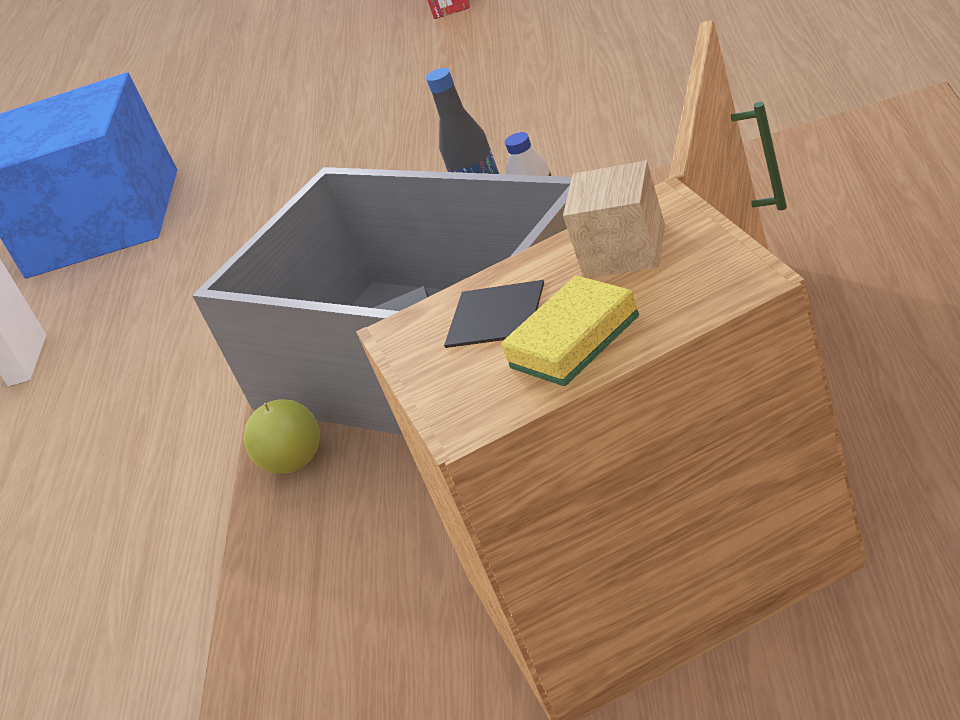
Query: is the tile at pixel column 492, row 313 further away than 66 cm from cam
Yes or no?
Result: yes
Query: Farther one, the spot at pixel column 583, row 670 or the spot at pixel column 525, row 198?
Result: spot at pixel column 525, row 198
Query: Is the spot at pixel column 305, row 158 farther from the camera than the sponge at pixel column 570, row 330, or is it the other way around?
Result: spot at pixel column 305, row 158
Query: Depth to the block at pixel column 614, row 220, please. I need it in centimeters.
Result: 111.5
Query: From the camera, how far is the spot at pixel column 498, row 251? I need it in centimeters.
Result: 168.6
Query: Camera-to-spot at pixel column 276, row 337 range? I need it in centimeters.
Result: 158.6
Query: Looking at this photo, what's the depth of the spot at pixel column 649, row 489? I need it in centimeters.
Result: 110.4
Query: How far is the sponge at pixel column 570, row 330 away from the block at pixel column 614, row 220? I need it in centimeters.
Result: 10.9
